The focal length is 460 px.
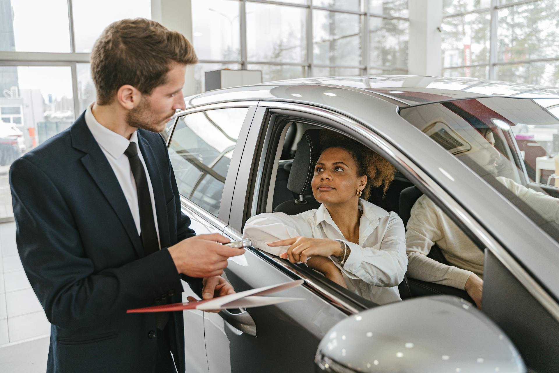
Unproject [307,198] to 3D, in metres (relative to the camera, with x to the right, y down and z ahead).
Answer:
(0.11, 0.04, 1.77)

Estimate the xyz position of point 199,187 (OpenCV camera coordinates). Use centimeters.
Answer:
(-32, 1, 182)

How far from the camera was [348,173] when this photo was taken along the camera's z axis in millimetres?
1583

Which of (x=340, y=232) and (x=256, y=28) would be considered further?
(x=256, y=28)

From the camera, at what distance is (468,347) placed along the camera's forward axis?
657 millimetres

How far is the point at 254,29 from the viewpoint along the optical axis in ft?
31.2

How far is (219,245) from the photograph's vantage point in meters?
1.07

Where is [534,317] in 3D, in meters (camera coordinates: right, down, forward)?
(0.44, 0.22, 0.79)

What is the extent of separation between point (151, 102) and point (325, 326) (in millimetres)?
650

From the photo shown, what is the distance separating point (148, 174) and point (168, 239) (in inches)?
7.1

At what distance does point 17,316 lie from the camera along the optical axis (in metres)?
3.41

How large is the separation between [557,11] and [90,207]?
37.8 ft

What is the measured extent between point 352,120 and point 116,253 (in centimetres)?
64

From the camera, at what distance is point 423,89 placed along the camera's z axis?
1264mm

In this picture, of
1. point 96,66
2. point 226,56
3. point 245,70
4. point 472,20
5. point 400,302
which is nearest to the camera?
point 400,302

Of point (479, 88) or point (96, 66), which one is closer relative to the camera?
point (96, 66)

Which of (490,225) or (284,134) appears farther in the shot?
(284,134)

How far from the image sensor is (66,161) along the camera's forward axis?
3.33ft

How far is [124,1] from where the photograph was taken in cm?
779

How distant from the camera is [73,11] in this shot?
7.27m

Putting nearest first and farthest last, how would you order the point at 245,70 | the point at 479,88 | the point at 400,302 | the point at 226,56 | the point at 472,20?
the point at 400,302 < the point at 479,88 < the point at 245,70 < the point at 226,56 < the point at 472,20

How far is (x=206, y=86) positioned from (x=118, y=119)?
5837mm

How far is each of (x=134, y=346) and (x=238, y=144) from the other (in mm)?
717
